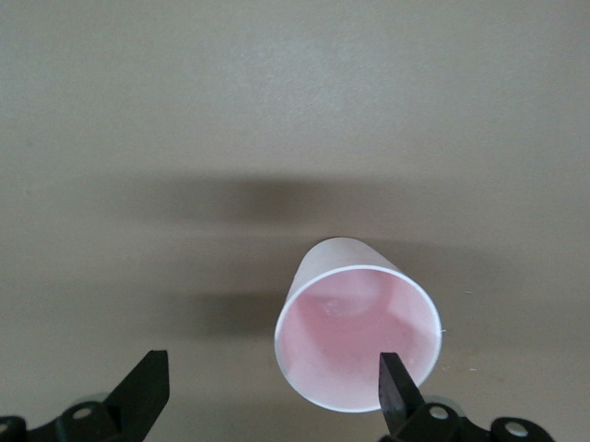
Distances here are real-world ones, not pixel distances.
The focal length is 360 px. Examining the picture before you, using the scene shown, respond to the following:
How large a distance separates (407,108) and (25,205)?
25.1 cm

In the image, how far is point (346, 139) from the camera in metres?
0.220

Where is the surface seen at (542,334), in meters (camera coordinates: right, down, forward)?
(0.175, 0.079, 0.253)

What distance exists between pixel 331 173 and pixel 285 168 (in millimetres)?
29

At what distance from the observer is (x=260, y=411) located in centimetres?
26.8

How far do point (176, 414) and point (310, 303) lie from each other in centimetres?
13.8

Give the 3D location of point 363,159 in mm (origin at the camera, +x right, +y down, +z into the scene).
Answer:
(41, -41, 223)

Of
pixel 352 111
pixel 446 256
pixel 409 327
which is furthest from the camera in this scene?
pixel 446 256

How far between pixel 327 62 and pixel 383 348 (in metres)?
0.171

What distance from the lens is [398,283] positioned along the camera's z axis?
21.2cm

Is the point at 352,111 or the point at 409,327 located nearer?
the point at 409,327

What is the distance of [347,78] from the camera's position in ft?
0.695

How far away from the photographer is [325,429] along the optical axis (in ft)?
0.896

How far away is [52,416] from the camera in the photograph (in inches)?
10.57

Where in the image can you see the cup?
(357, 336)

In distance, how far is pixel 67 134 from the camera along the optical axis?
0.718ft

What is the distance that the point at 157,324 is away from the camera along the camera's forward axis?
9.85 inches

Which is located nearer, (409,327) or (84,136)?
(409,327)
